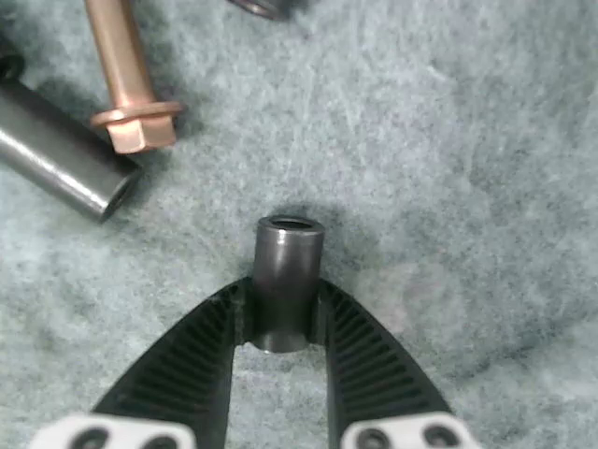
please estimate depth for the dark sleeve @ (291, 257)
About 0.102 m
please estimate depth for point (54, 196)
About 0.101 m
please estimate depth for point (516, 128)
About 0.116 m
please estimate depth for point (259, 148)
About 0.112 m
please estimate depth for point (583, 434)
About 0.146 m
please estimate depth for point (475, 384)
About 0.137 m
